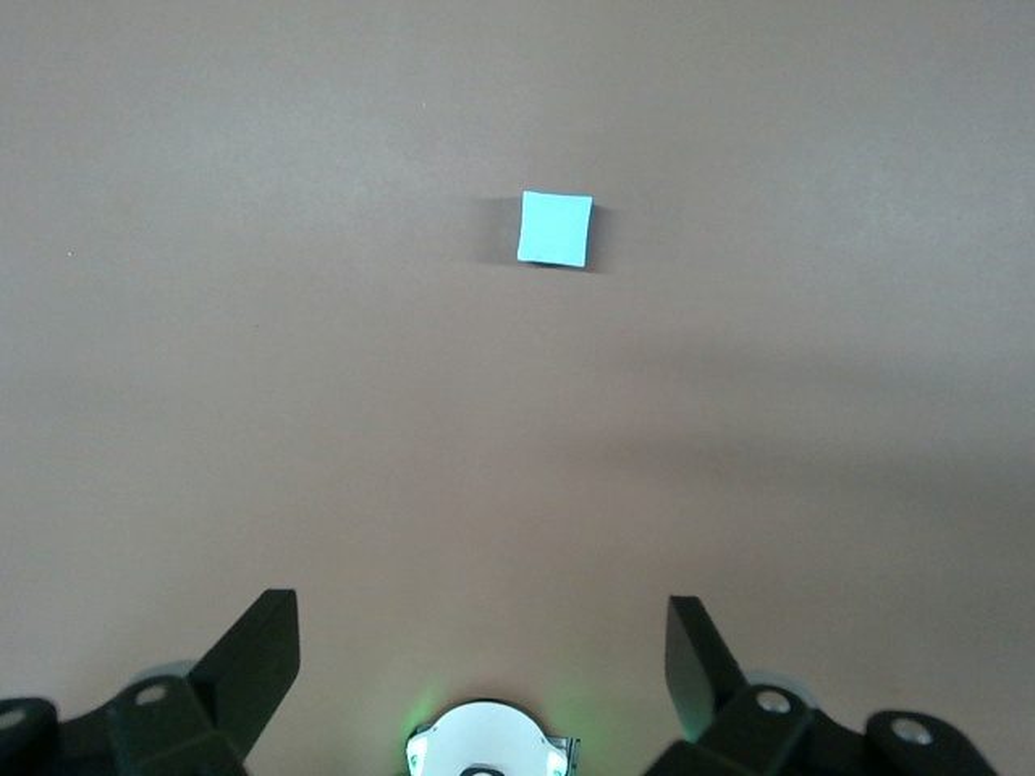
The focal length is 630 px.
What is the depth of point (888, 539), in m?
0.66
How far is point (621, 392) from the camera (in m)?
0.63
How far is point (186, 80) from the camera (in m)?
0.58
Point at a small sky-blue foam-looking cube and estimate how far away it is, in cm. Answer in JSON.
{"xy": [555, 219], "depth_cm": 54.5}
